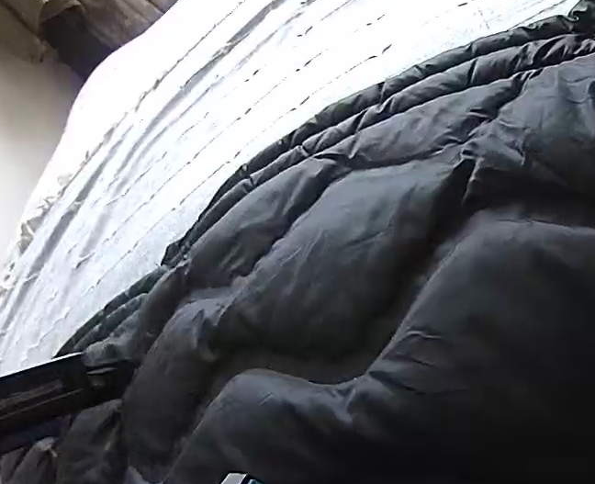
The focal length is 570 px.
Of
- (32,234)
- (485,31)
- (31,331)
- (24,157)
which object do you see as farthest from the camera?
(24,157)

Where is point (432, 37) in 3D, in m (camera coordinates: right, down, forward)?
(0.081, -0.137, 0.353)

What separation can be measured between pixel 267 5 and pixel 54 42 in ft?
5.811

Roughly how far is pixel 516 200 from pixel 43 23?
2.329 metres

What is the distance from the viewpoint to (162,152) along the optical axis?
2.066 ft

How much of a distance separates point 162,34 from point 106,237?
72.2cm

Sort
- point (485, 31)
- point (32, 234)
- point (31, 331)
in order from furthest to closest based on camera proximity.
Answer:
point (32, 234) > point (31, 331) > point (485, 31)

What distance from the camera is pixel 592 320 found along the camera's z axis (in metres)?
0.109

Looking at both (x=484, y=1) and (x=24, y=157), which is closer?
(x=484, y=1)

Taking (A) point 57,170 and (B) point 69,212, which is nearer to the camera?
(B) point 69,212

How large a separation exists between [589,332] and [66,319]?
0.592 meters

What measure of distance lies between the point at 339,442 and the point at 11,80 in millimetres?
2269

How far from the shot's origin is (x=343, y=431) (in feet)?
0.440

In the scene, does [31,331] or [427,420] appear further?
[31,331]

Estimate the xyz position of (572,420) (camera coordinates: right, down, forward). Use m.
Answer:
(0.059, 0.039, 0.109)

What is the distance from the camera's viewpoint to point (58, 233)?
853 millimetres

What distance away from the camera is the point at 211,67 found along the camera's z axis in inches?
27.16

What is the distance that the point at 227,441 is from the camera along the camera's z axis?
16.0cm

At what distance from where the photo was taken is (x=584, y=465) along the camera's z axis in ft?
0.358

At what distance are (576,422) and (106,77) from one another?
57.88 inches

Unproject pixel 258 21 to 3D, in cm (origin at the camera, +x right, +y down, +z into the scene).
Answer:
(-6.2, -26.8, 66.7)

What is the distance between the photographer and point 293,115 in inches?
16.72

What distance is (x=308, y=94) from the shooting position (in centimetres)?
43.1
